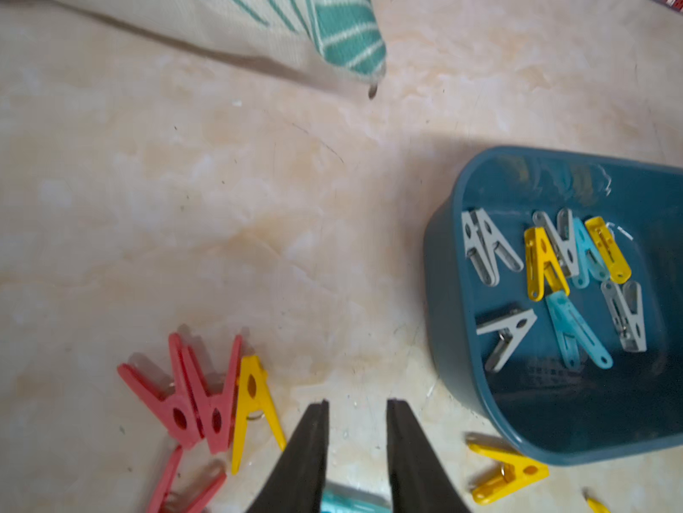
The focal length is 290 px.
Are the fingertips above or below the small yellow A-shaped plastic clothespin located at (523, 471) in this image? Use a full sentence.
In the image, the fingertips are above the small yellow A-shaped plastic clothespin located at (523, 471).

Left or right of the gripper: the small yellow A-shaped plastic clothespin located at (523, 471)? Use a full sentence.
To grasp the small yellow A-shaped plastic clothespin located at (523, 471), the jaws have to slide right.

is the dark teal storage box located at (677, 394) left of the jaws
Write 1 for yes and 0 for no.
0

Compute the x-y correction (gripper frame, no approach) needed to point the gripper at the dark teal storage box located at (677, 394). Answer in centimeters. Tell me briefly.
Go 23.8 cm right and 9.5 cm down.

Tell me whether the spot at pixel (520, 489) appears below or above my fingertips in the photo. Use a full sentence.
In the photo, the spot at pixel (520, 489) is below the fingertips.

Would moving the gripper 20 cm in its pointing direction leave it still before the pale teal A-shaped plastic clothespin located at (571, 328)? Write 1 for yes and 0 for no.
0

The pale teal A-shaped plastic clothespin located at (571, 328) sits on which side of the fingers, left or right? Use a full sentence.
Relative to the end effector, the pale teal A-shaped plastic clothespin located at (571, 328) falls on the right.

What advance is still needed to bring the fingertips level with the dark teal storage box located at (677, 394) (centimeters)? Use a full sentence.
Along the tool axis, the dark teal storage box located at (677, 394) sits beyond the tool tip by 8.3 cm.

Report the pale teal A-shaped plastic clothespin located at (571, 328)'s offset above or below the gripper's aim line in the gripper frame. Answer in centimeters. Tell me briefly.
Move 5.6 cm down.

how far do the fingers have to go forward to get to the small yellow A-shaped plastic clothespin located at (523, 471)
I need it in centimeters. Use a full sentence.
For the fingertips to be even with the small yellow A-shaped plastic clothespin located at (523, 471), the arm must advance 4.5 cm.

